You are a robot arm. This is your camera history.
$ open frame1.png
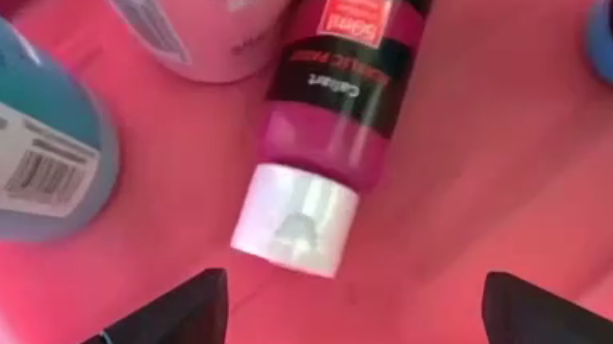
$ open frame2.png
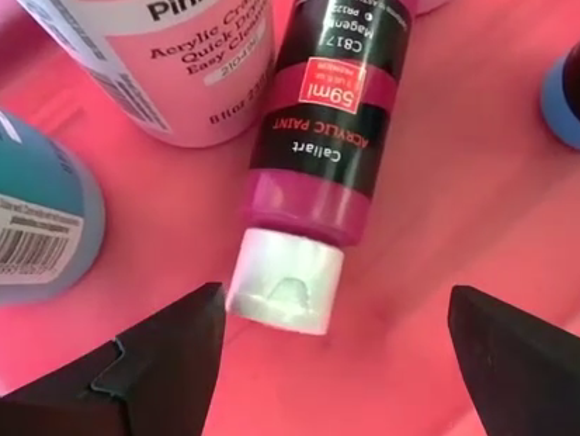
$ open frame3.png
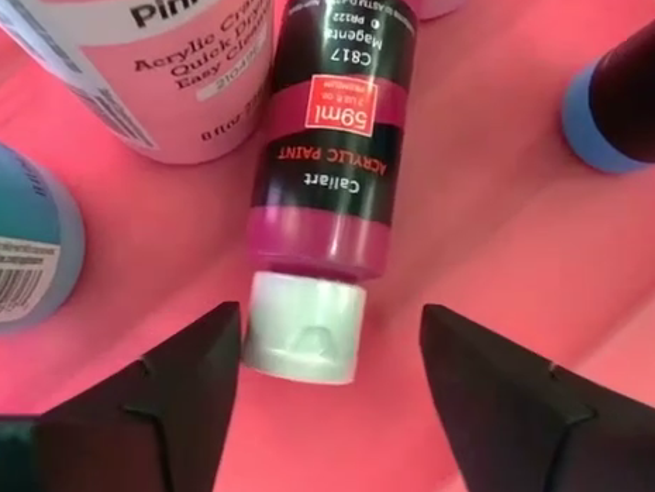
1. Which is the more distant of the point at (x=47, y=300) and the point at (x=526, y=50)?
The point at (x=526, y=50).
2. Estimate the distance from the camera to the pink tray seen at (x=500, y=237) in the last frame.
Roughly 0.133 meters.
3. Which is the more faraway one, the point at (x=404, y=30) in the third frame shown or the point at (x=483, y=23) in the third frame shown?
The point at (x=483, y=23) in the third frame shown.
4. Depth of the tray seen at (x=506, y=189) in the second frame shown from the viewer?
Roughly 0.139 meters.
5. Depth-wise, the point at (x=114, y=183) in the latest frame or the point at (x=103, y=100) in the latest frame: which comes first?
The point at (x=103, y=100) in the latest frame.
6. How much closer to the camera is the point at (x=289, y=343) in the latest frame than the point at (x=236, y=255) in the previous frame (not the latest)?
0.039 meters.
